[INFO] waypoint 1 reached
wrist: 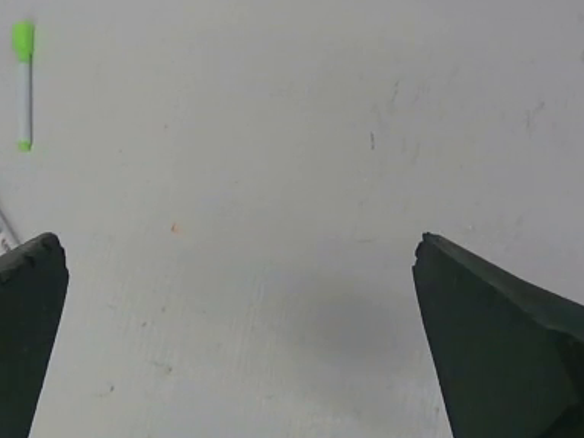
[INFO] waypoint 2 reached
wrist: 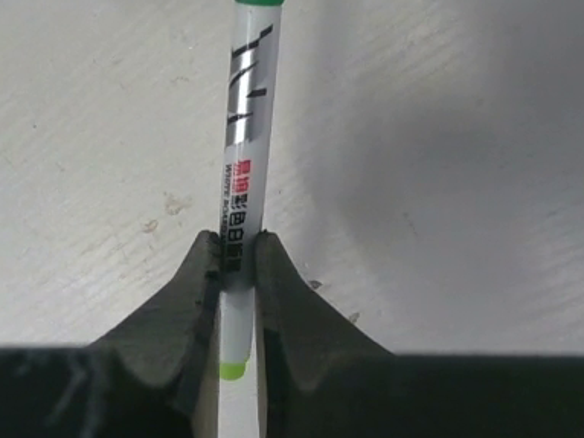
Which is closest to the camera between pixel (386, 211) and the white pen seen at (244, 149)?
white pen seen at (244, 149)
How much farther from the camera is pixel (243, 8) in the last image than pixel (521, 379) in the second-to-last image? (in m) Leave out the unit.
0.020
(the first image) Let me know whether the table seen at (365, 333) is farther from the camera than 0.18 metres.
Yep.
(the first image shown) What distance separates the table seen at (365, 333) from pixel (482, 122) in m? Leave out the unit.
0.158
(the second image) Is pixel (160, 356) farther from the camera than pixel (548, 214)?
Nope.
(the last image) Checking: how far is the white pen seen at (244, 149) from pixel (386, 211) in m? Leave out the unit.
0.062
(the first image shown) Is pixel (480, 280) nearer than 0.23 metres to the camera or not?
Yep.
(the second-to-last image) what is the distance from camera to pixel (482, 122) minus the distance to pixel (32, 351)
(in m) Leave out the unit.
0.274
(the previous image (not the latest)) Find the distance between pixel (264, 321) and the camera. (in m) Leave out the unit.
0.396
